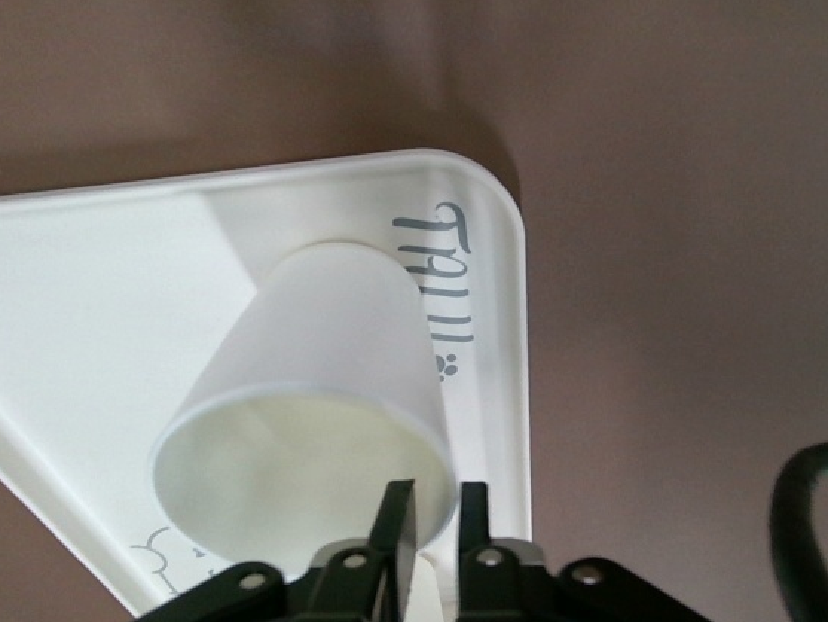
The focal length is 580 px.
fingertips—the cup at column 274, row 487 distance? Answer in a sentence. The cup at column 274, row 487 is 47 mm away.
